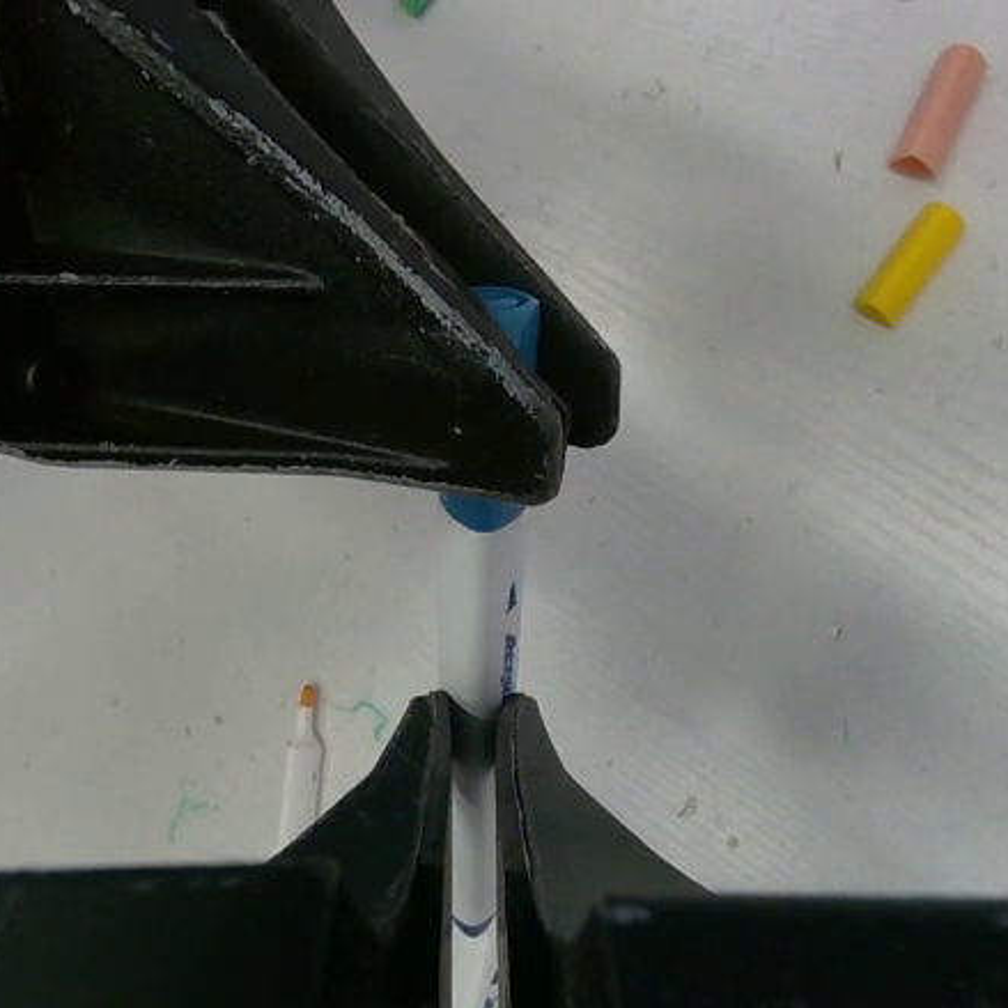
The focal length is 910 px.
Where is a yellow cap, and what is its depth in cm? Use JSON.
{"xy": [935, 230], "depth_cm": 23.0}
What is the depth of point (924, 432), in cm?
23.7
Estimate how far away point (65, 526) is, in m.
0.362
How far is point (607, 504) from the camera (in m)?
0.272
